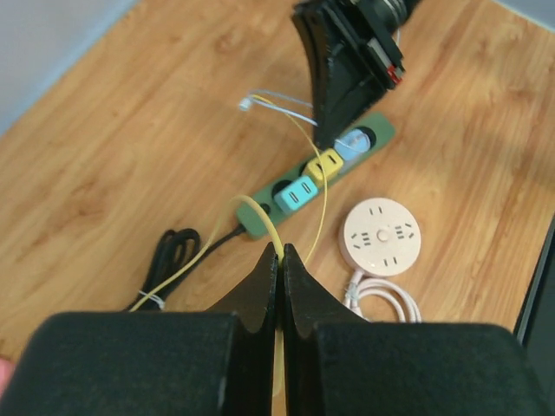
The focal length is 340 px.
<question>Please say whether the light blue plug at [299, 191] is narrow enough for gripper fingers that open to 1.2 centimetres.</question>
<answer>No</answer>
<question>If we moved the green socket strip instead of the camera, which way sideways would it need to go to be horizontally centred in the photo?</question>
<answer>left</answer>
<question>Compared with the light blue plug at [299, 191], is the green socket strip down or up in the picture?</question>
<answer>up</answer>
<question>What displacement of the light blue plug at [299, 191], in camera-frame left/right, up/down and forward/back, would make it coincide with the yellow plug at [332, 162]? [cm] Use signs: + is right and down and forward.</question>
<answer>+3.9, -3.4, +1.9</answer>
